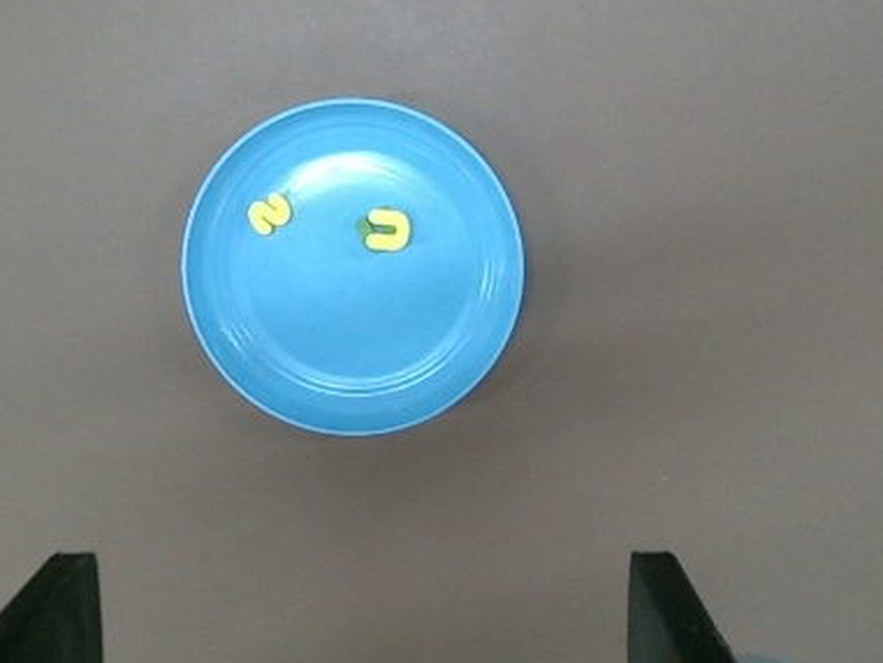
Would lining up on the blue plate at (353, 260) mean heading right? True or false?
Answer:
false
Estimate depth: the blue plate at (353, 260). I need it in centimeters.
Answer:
Looks like 53.8 centimeters.
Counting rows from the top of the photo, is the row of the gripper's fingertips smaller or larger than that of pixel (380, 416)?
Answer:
The row number is larger for the gripper's fingertips.
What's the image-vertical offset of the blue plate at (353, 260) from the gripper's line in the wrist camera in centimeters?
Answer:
That's 1.1 centimeters up, gripper frame.
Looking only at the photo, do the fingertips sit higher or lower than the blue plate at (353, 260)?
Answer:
The fingertips are lower in the photo.
